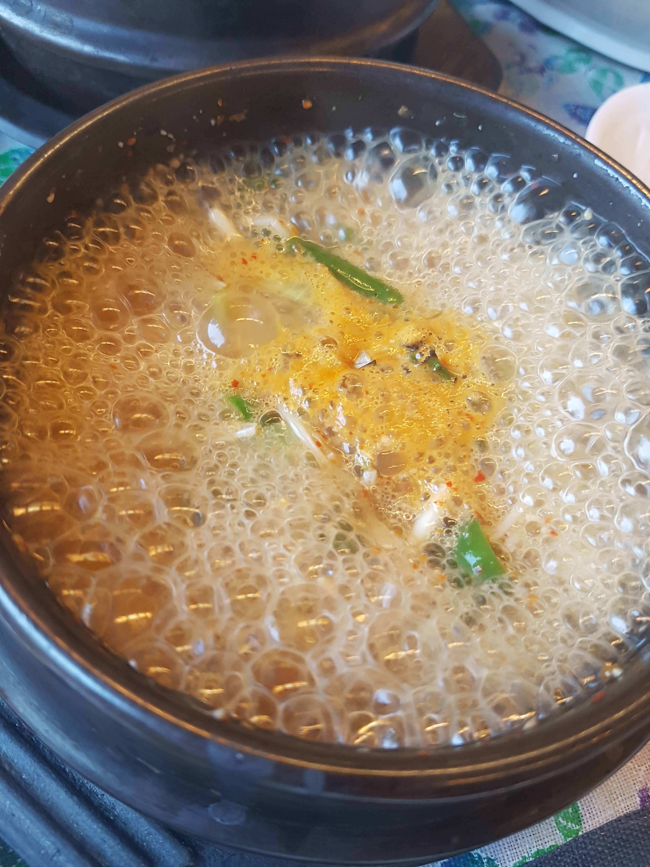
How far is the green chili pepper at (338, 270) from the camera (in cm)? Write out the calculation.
Endpoints: (288, 238), (400, 303)
Actual size ≈ 3.1 cm
Size in the image = √((400 − 288)² + (303 − 238)²) = 129 px
Focal length ≈ 650 px
Distance = focal length × actual size / size in the image = 650 × 3.1 / 129 = 15.6 cm
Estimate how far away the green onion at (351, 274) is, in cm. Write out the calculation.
Endpoints: (289, 238), (399, 304)
Actual size ≈ 3.1 cm
Size in the image = √((399 − 289)² + (304 − 238)²) = 128 px
Distance = focal length × actual size / size in the image = 650 × 3.1 / 128 = 15.7 cm
